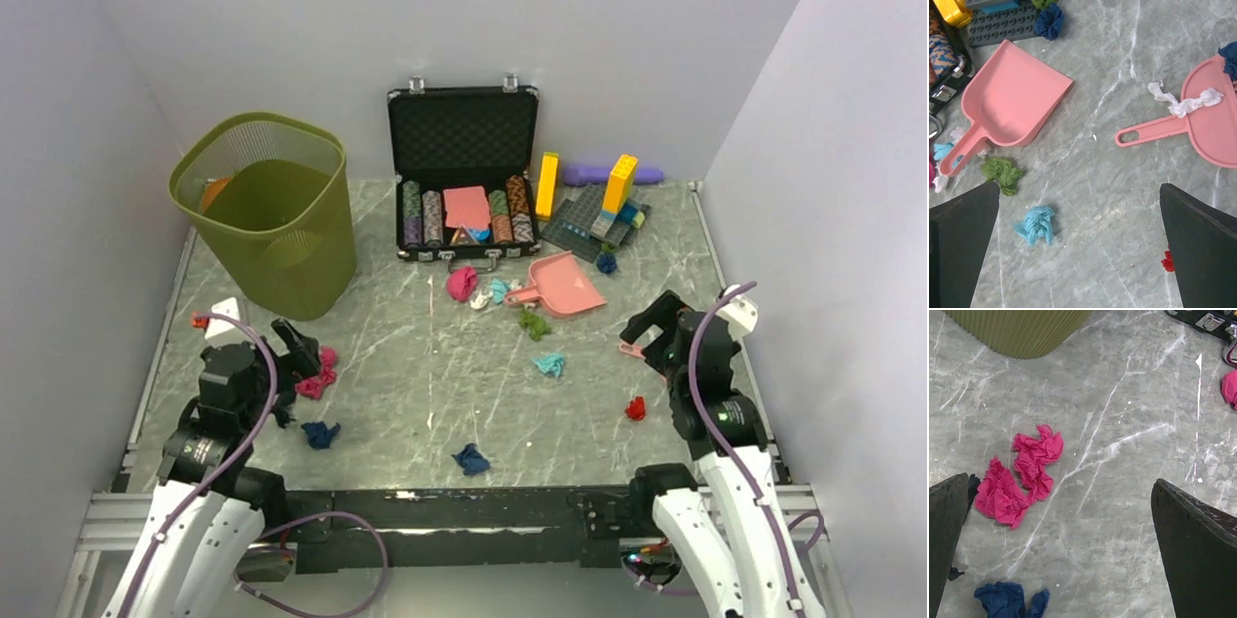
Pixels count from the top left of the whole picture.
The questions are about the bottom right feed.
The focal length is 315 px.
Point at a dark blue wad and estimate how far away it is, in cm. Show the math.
Position in the image: (1009, 600)
Edge pixels: (978, 599), (1048, 599)
Span in pixels = 1048 - 978 = 70 px
Actual span: about 6.2 cm
Depth = focal length * actual span / span in pixels = 315 * 6.2 / 70 = 27.9 cm
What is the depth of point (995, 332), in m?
0.284
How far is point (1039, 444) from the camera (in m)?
0.288
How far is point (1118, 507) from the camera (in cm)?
33.0
